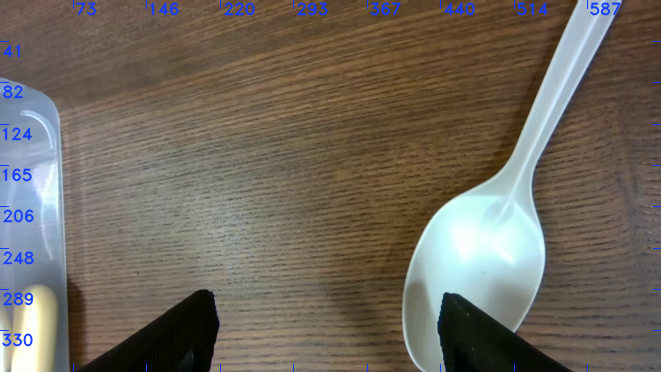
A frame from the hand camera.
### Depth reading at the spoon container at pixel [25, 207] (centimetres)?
16.8 centimetres.

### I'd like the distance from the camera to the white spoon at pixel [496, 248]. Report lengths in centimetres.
10.8 centimetres.

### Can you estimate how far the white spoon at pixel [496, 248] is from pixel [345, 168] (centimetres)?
5.8 centimetres.

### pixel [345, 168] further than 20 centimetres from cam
No.

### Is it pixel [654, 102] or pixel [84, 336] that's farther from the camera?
Pixel [84, 336].

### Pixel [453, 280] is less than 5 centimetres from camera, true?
No.

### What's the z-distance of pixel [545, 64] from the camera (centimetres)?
11.1 centimetres.

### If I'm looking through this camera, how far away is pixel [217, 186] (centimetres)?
14.2 centimetres.

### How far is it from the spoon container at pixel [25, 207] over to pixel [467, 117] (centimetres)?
21.1 centimetres.

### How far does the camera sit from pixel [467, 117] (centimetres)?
11.7 centimetres.

